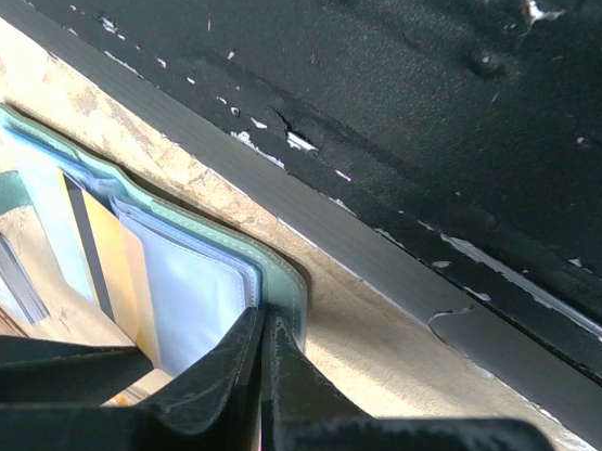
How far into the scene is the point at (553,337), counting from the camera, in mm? 89
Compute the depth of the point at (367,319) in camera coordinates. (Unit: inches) 5.0
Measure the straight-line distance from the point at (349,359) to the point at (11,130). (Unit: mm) 164
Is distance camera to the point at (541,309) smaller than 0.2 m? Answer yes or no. Yes.
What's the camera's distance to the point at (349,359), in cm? 14.1
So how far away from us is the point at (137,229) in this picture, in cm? 15.7
